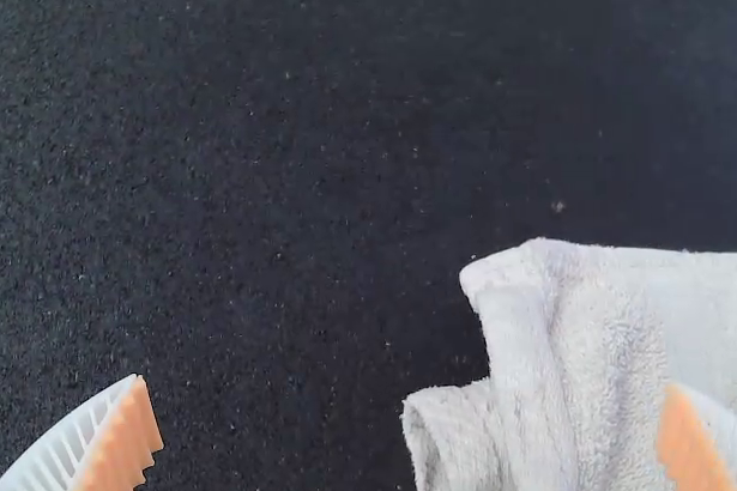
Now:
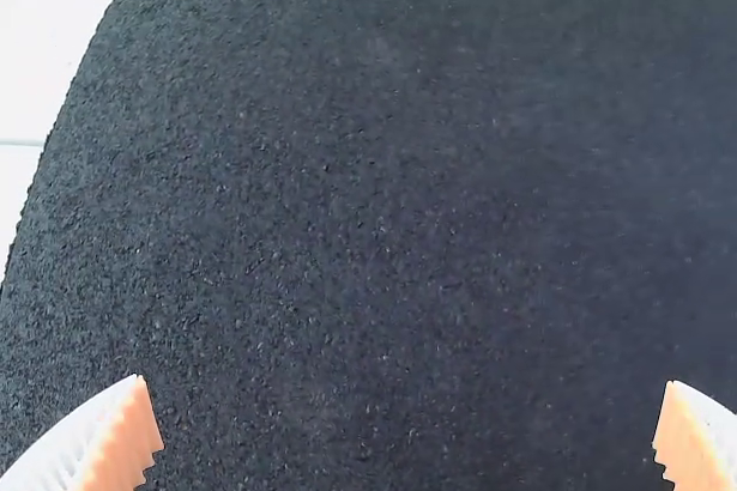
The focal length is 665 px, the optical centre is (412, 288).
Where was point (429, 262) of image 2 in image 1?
[115, 168]
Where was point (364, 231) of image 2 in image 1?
[56, 153]
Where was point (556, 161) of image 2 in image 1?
[255, 27]
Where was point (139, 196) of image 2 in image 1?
out of view
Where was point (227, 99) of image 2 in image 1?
out of view
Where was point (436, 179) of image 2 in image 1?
[123, 80]
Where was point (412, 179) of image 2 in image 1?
[100, 87]
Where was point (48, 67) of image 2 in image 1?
out of view
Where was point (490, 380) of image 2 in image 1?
[185, 279]
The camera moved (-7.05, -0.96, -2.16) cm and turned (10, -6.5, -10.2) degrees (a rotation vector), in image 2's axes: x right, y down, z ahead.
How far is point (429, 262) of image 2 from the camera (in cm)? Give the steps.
Match in image 1: (115, 168)
Lens distortion: too large to triangulate
Depth by eye ~ 21.8 cm
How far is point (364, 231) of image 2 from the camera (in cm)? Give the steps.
Match in image 1: (56, 153)
Lens distortion: too large to triangulate
Depth by eye ~ 21.8 cm
